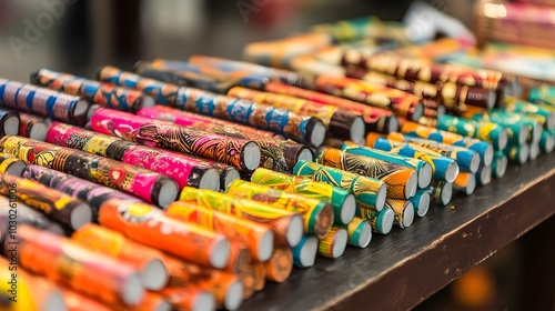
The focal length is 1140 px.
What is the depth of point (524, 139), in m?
0.86
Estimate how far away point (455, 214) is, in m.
0.77
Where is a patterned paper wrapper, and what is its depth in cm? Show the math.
Location: (219, 107)
Endpoints: (99, 73), (312, 131)
Apparent size = √((312 - 99)² + (131 - 73)²) = 221 px
True size ≈ 16.0 cm
Distance from the camera = focal length × true size / apparent size = 1140 × 16.0 / 221 = 82.5 cm
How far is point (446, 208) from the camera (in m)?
0.78
